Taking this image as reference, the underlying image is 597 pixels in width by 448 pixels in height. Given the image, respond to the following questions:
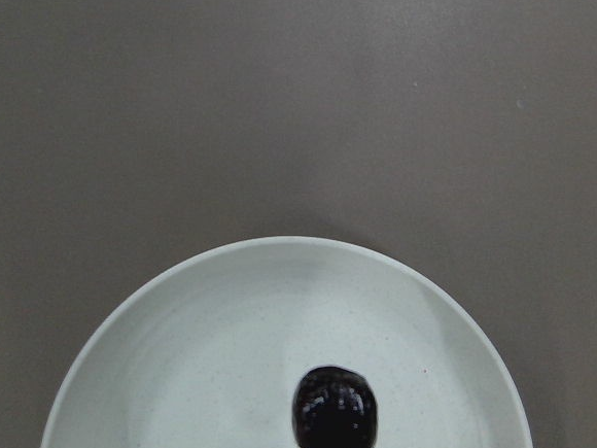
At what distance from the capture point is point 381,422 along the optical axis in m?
0.216

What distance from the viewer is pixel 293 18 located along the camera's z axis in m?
0.230

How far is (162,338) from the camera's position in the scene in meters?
0.209

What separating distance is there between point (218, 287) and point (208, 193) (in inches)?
1.82

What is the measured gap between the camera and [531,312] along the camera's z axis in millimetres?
227

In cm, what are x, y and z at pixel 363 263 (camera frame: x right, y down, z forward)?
(2.7, 1.6, 20.0)

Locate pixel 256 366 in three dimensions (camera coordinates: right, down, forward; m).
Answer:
(-0.019, 0.064, 0.216)

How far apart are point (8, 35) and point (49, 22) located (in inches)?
0.79

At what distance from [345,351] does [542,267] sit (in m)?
0.104

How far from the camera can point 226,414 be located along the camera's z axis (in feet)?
0.701

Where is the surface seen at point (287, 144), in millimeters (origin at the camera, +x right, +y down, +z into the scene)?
(-5, -38, 227)

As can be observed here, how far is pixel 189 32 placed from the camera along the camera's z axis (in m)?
0.228

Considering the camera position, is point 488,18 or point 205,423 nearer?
point 205,423

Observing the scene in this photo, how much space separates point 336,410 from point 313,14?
179 millimetres

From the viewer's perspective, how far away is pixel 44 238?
220 millimetres

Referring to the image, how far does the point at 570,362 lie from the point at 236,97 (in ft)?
0.667

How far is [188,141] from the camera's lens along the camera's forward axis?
225mm

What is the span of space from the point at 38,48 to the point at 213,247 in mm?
126

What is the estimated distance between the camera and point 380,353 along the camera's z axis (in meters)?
0.217
